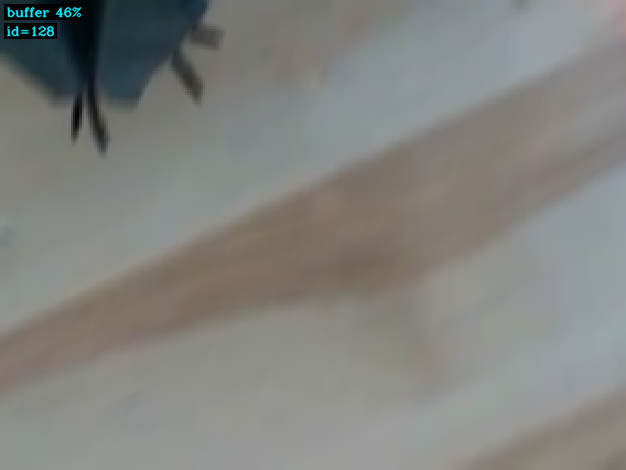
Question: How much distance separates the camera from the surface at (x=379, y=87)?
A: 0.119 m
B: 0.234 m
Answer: A: 0.119 m

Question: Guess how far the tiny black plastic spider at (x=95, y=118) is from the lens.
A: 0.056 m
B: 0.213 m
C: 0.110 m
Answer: C: 0.110 m

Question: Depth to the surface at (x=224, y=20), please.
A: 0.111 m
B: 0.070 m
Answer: A: 0.111 m

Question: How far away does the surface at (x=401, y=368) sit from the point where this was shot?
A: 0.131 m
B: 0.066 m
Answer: A: 0.131 m

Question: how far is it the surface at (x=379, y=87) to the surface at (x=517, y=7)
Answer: 0.025 m.

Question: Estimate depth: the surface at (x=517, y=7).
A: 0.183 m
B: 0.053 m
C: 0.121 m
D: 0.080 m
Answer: C: 0.121 m

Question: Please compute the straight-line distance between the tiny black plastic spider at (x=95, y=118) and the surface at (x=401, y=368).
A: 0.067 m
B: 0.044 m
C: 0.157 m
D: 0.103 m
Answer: A: 0.067 m

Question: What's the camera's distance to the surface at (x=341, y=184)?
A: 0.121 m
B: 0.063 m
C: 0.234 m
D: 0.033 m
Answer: A: 0.121 m

